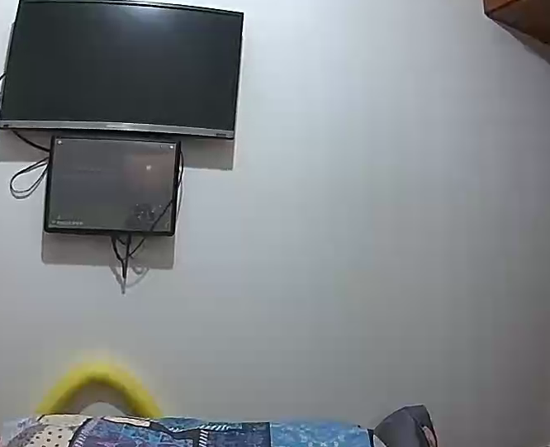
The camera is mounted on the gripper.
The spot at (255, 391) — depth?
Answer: The depth of the spot at (255, 391) is 1.63 meters.
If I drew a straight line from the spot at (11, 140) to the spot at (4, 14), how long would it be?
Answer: The actual distance between the spot at (11, 140) and the spot at (4, 14) is close to 0.45 meters.
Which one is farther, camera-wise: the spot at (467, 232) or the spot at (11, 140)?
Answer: Between the spot at (11, 140) and the spot at (467, 232), the one that lies farther from the camera is the spot at (467, 232).
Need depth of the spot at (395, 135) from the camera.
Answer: From where the picture was taken, the spot at (395, 135) is about 1.81 meters away.
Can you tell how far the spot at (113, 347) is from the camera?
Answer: The estimated depth of the spot at (113, 347) from the camera is 1.50 meters.
